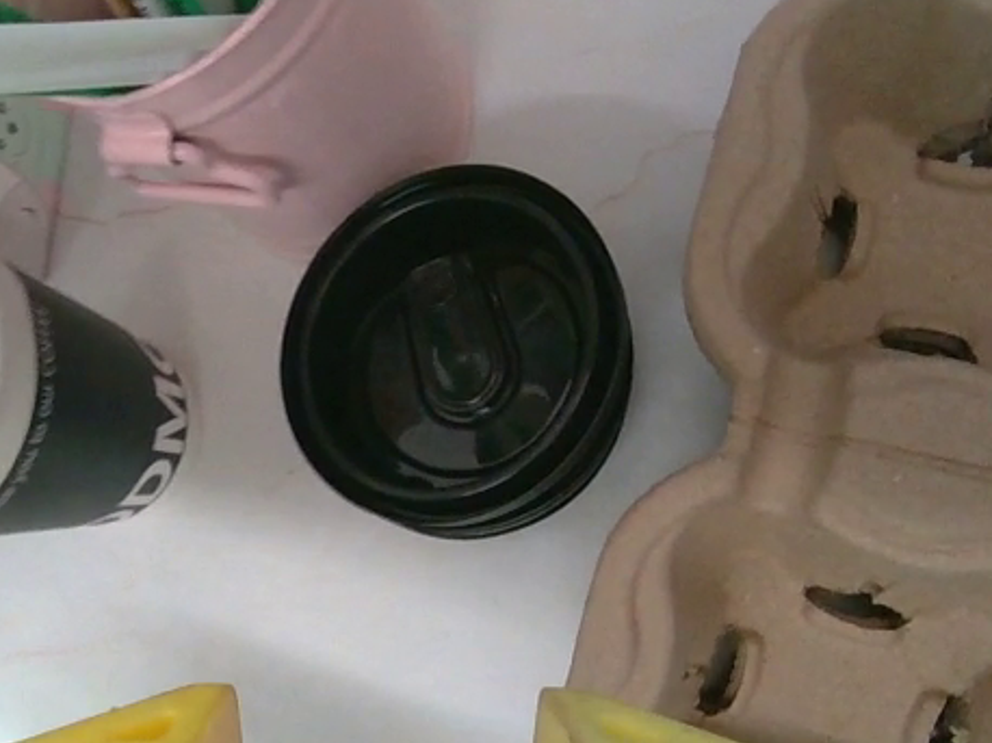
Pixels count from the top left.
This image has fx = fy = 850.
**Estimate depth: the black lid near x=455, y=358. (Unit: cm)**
22.3 cm.

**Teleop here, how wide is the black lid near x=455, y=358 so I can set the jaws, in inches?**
About 3.6 in, judging by the image.

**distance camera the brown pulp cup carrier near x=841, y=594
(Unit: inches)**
Its depth is about 7.8 in.

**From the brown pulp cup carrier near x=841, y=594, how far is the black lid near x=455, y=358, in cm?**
About 10.8 cm apart.

